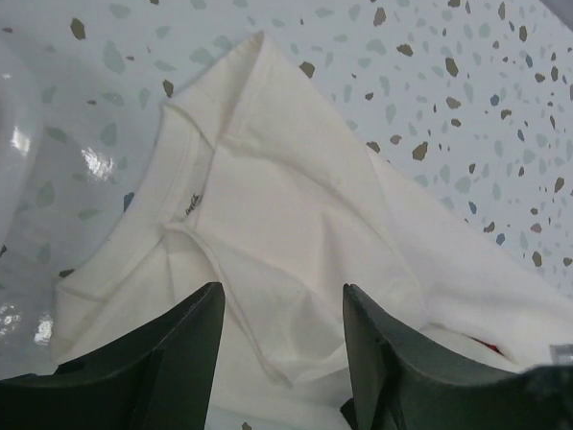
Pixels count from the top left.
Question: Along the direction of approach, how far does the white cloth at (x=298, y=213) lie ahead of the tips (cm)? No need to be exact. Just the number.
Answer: 14

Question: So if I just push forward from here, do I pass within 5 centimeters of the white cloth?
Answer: No

